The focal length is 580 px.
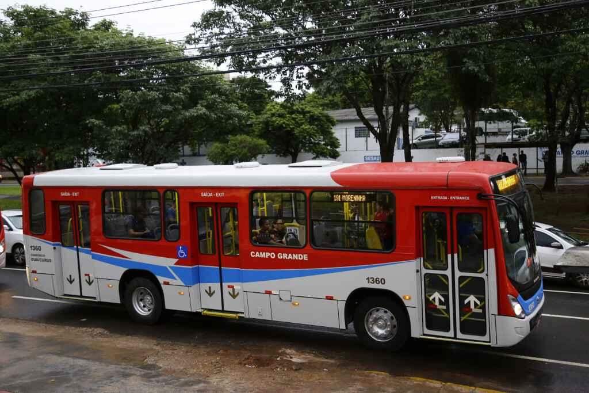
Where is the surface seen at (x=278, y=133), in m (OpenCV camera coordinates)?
(-1.04, -3.98, 37.09)

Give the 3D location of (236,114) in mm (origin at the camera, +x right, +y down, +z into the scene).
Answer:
(-2583, -3614, 25875)

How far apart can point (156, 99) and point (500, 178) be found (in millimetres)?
17772

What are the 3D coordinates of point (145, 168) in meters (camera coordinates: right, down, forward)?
(-3.05, -0.57, 11.97)

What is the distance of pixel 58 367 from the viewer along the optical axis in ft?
28.9

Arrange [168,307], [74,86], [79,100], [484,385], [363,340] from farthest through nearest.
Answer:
[79,100] > [74,86] > [168,307] > [363,340] > [484,385]

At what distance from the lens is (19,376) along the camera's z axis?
8.44 m

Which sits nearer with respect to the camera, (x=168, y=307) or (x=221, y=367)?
(x=221, y=367)

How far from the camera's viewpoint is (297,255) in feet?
31.2

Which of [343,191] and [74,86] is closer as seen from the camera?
[343,191]

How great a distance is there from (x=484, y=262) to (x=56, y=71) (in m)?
19.3

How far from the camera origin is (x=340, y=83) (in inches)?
721

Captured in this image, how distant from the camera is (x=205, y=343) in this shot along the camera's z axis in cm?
1010

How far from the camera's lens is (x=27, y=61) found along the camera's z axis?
24219mm

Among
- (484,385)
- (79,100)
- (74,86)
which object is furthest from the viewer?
(79,100)

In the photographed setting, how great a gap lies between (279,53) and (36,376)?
14.4 meters

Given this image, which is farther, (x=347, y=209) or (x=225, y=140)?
(x=225, y=140)

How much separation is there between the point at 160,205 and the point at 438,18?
11.1 meters

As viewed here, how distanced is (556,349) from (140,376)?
631cm

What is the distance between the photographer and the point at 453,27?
17.0m

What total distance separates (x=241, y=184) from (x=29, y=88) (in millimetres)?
14756

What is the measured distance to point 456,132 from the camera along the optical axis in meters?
40.8

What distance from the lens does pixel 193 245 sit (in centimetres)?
1047
